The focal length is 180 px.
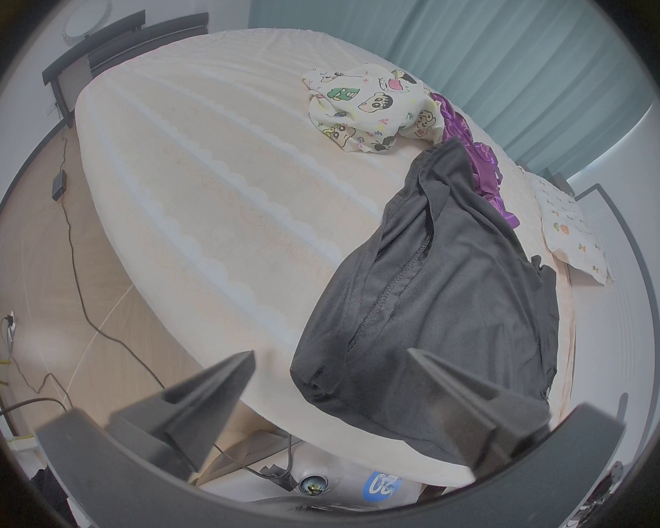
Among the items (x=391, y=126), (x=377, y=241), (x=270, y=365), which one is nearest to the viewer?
(x=270, y=365)

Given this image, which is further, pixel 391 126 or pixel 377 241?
pixel 391 126

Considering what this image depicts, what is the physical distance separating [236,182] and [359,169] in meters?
0.15

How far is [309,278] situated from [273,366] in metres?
0.07

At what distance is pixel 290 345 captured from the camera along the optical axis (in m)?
0.13

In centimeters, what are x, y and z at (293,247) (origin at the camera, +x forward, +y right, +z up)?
(15.7, -3.2, 1.4)

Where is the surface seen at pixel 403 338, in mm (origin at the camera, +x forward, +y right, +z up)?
(150, 66, -66)

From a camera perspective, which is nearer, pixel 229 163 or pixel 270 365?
pixel 270 365

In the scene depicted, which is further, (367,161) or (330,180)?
(367,161)

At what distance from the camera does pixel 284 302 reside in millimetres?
139

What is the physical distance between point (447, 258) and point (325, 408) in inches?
8.07

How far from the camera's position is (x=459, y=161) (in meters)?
0.25

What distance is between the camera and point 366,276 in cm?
15.9

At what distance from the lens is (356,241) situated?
17.8 cm

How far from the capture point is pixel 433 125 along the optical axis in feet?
0.77

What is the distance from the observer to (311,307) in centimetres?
14.4

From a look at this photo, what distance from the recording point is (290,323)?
0.441 ft

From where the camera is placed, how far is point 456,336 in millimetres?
168

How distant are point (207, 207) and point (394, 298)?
18.9cm

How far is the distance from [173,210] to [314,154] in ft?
0.54

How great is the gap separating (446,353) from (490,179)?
335 mm

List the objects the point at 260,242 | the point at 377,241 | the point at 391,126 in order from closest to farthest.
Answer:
the point at 260,242 < the point at 377,241 < the point at 391,126

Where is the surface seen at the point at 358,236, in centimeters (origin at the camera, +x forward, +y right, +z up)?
(18.1, 2.8, 2.7)
